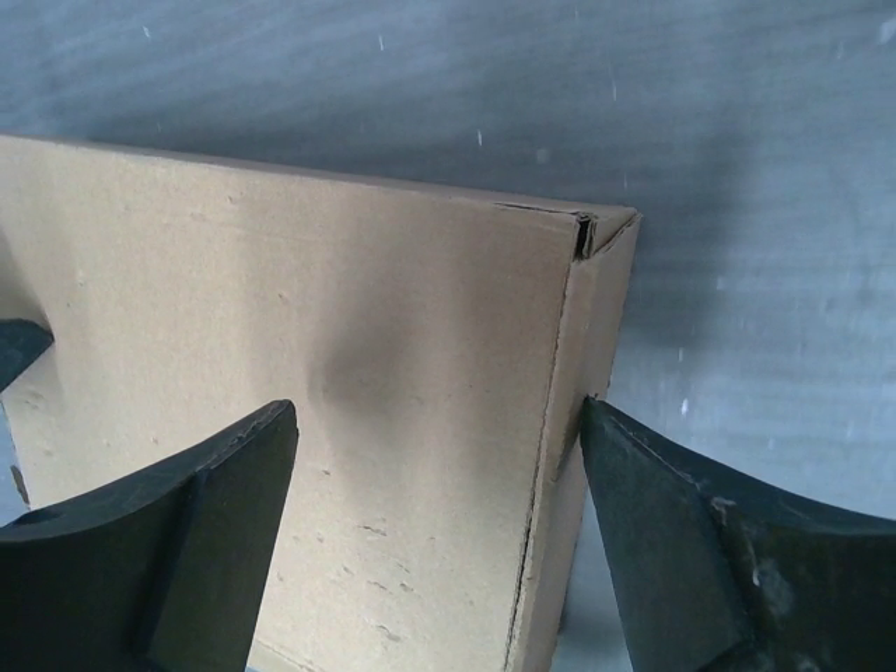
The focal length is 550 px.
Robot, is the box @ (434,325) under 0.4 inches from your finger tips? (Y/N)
N
